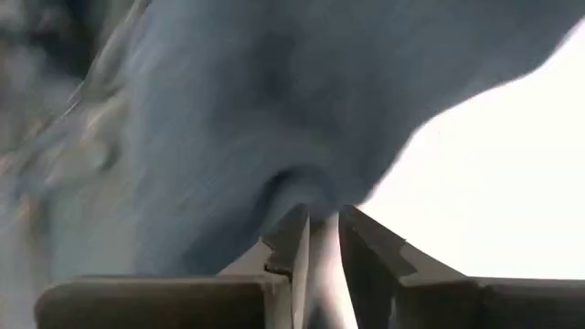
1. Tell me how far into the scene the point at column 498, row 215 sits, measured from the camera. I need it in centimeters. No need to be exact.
The point at column 498, row 215 sits 17 cm from the camera.
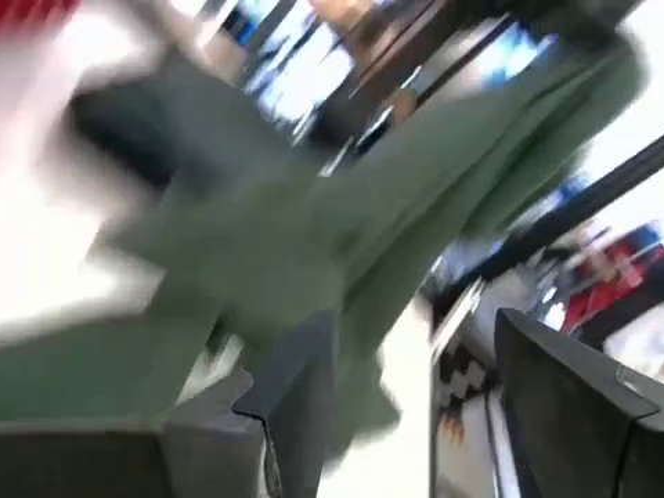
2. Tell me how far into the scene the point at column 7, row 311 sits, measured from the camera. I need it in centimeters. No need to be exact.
The point at column 7, row 311 sits 31 cm from the camera.
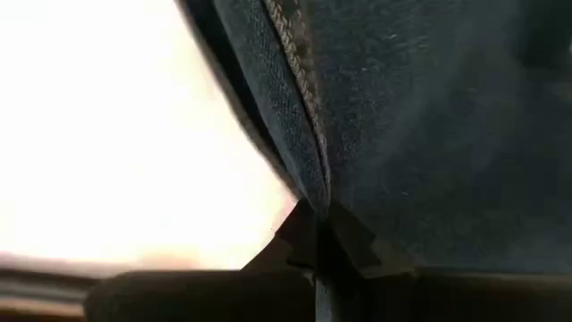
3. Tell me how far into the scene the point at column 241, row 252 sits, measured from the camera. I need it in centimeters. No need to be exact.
The point at column 241, row 252 sits 24 cm from the camera.
